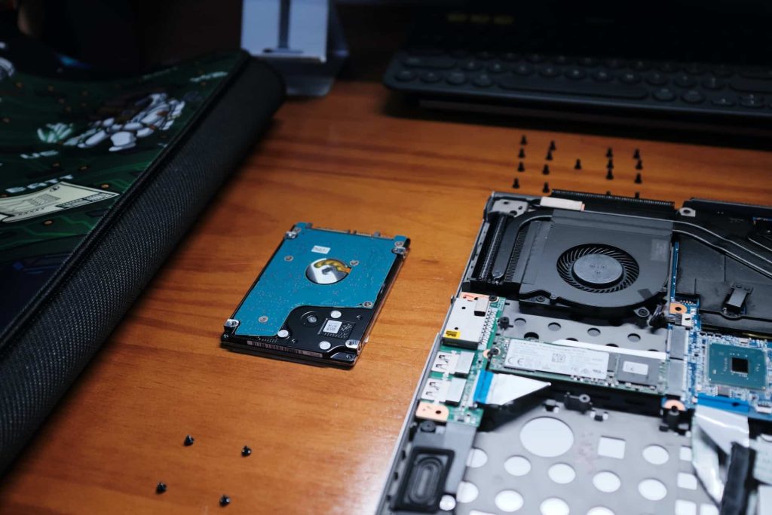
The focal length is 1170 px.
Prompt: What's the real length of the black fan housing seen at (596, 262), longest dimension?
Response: ~3.4 in

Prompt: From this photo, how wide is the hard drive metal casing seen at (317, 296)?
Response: ~3.2 in

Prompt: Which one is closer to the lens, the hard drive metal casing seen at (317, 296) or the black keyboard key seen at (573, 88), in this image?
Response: The hard drive metal casing

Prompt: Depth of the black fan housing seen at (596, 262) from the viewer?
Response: ~25.9 in

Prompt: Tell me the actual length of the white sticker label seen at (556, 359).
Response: ~2.1 in

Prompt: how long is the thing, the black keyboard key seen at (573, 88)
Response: ~4.0 in

